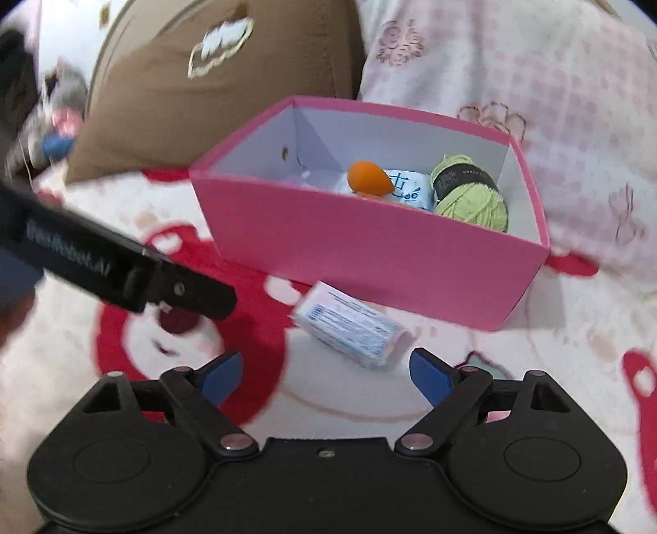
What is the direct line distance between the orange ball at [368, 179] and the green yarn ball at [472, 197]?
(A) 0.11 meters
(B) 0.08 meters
(A) 0.11 meters
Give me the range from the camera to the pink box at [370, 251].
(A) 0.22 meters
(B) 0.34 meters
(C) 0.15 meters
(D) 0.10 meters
(A) 0.22 meters
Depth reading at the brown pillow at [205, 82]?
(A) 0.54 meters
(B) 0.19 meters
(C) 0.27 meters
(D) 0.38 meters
(D) 0.38 meters
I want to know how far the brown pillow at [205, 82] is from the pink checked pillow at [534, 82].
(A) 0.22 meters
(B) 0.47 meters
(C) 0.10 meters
(B) 0.47 meters
